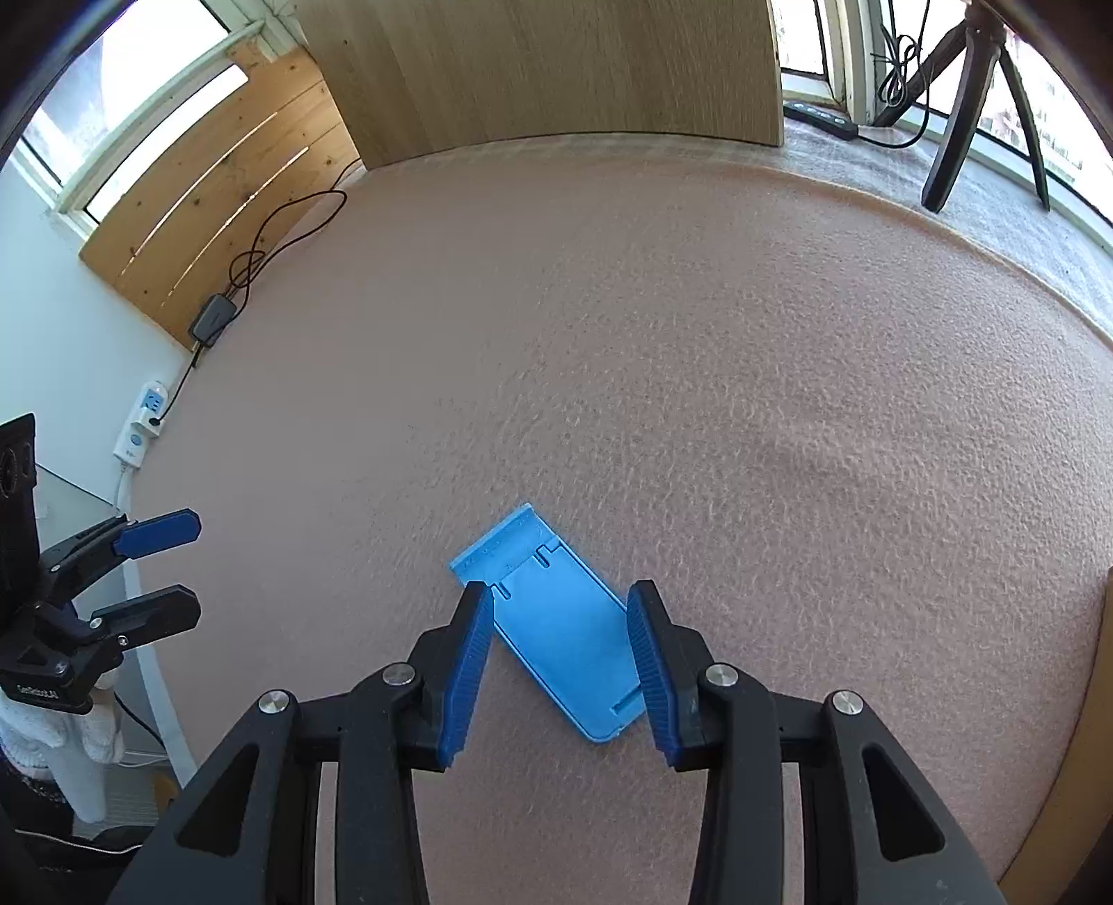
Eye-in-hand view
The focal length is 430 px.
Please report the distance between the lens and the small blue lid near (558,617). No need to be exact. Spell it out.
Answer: Five inches
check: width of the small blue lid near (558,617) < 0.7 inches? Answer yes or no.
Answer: No
